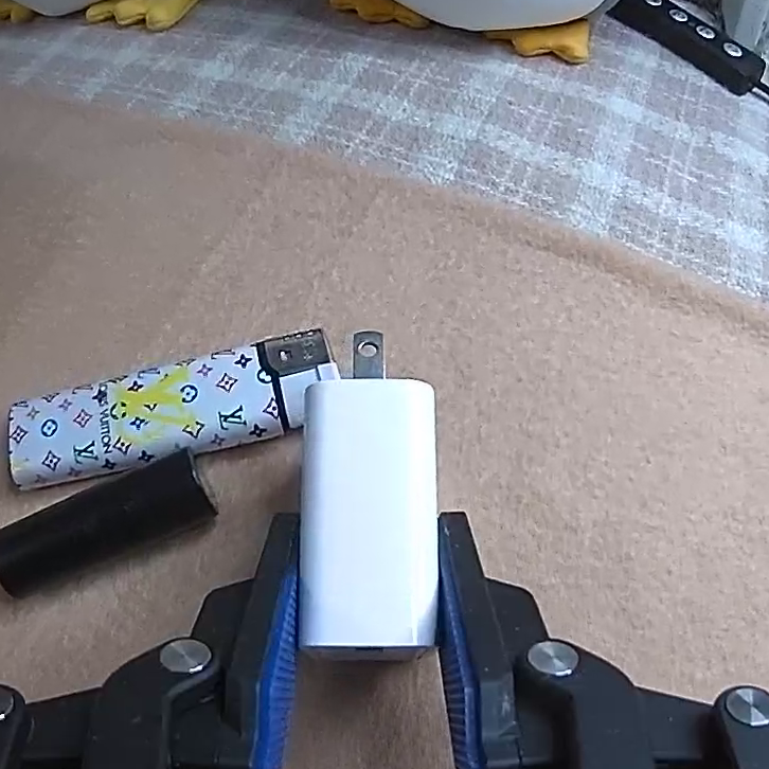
Prompt: Trimming a strip off just one side edge, which side, left or right, would you crop to cut out the black cylinder at (155, 500) but keep the white charger?
Response: left

Prompt: Sweeping the white charger farther from the patterned lighter: fingers go on which side of the white charger, right or left, in the camera view?
Response: left

Prompt: Would the horizontal pixel coordinate of the centre be smaller than that of the patterned lighter?
Response: no

